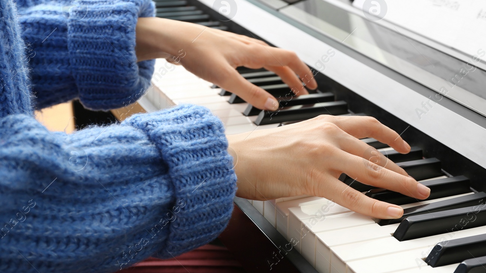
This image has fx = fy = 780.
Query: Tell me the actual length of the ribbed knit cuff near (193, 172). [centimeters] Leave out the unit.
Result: 9.4
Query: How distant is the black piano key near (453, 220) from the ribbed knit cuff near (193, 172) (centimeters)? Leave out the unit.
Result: 18.0
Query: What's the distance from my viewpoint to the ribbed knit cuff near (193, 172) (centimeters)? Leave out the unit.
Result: 51.6
